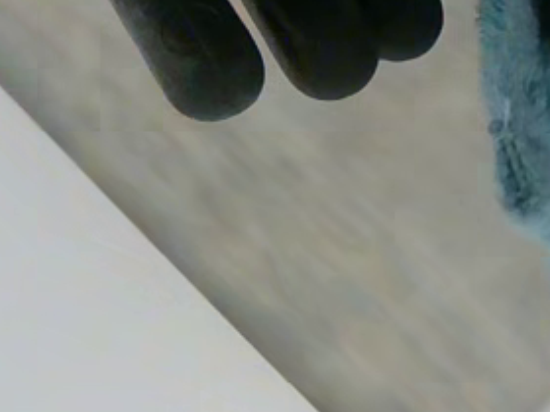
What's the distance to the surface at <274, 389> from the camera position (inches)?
The depth is 23.7 inches.
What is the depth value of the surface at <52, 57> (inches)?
It's roughly 25.0 inches from the lens.
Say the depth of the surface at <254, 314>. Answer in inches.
That's 25.0 inches.
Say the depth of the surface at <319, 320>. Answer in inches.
I'd estimate 24.6 inches.
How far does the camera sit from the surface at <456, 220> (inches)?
Looks like 23.1 inches.
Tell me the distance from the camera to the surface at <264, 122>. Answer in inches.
It's roughly 23.9 inches from the lens.
